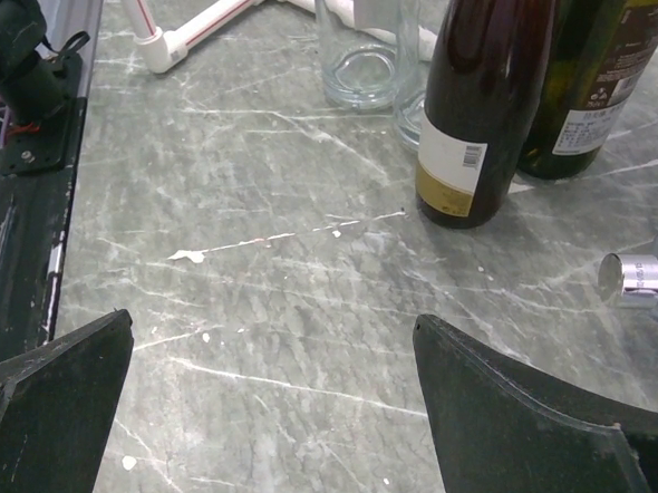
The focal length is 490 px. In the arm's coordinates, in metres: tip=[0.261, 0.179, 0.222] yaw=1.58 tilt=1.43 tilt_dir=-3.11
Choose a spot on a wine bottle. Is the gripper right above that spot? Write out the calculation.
Wine bottle: at (612, 30)
Going straight down, the gripper lands at: (324, 459)
Error right in the picture ~ 0.200 m
Error up in the picture ~ 0.222 m
Picture right, in the arm's axes = (cos(yaw), sin(yaw)) = (cos(1.58), sin(1.58)) = (-0.009, 1.000)
Picture up, in the arm's axes = (-sin(yaw), cos(yaw)) = (-1.000, -0.009)
Move = error right * picture right + error up * picture up = 0.200 * (-0.009, 1.000) + 0.222 * (-1.000, -0.009) = (-0.224, 0.198) m
Target = tip + move = (0.261, 0.179) + (-0.224, 0.198) = (0.037, 0.377) m
Length of the move = sqrt((-0.224)**2 + 0.198**2) = 0.299 m
Lined up (within 0.02 m)? 0.299 >= 0.02, so no
